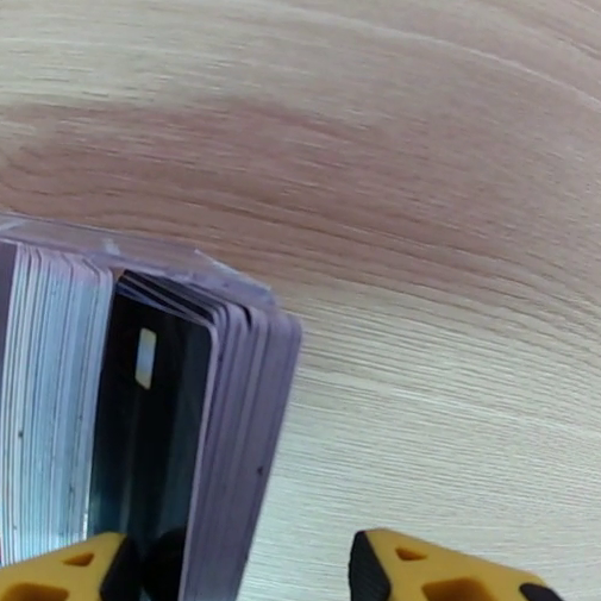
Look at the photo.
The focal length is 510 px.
With depth held fixed, what translation aligns the gripper with the credit cards located at column 151, row 433?
[A] 18 mm to the left and 24 mm down
[B] 18 mm to the left and 24 mm up
B

How far does the arm still need to advance before the fingertips are even with the credit cards located at column 151, row 433? A rough figure will do.
11 mm

